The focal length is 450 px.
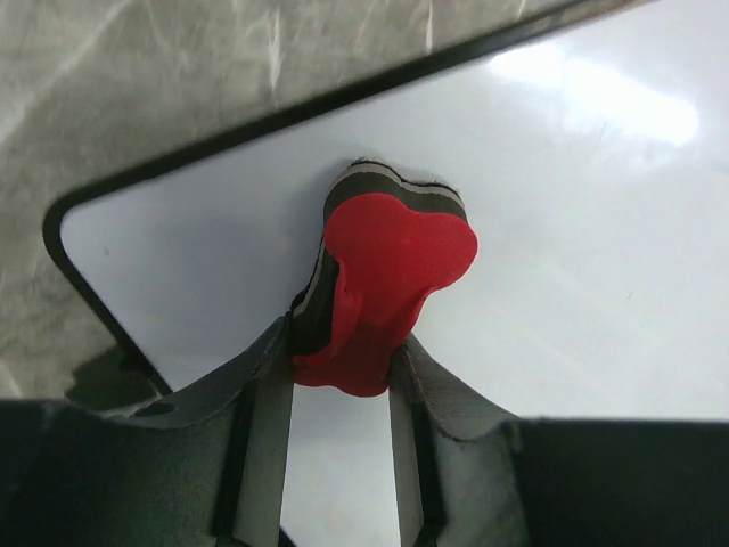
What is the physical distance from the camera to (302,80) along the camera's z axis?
211 mm

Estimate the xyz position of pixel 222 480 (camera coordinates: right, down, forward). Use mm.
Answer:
(-23, 33, 72)

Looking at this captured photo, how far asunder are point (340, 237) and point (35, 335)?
0.442 feet

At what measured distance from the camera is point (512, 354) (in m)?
0.166

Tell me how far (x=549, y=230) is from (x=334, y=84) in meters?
0.134

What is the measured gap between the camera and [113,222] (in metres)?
0.146

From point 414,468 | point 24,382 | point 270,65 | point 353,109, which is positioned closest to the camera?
point 414,468

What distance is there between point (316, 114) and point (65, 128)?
0.321 feet

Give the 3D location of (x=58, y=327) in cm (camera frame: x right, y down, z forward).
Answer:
(-11.7, 2.0, 17.0)

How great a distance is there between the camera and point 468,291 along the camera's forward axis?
0.506 ft

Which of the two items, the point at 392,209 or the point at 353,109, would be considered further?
the point at 353,109

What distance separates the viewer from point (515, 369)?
169 millimetres

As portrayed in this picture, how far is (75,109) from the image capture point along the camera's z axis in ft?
0.523

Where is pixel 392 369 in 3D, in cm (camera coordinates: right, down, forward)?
(0.8, 2.6, 12.6)

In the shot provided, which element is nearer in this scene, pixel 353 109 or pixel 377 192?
pixel 377 192

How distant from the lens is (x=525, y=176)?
0.135 meters

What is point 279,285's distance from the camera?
6.18 inches

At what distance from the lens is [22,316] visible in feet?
0.532

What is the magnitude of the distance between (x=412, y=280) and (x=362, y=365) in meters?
0.033

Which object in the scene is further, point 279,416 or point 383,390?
point 383,390

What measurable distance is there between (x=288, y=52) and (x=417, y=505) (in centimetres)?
19.5

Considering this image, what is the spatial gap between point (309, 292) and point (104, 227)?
0.243ft

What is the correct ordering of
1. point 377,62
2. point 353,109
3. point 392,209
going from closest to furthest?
1. point 392,209
2. point 353,109
3. point 377,62
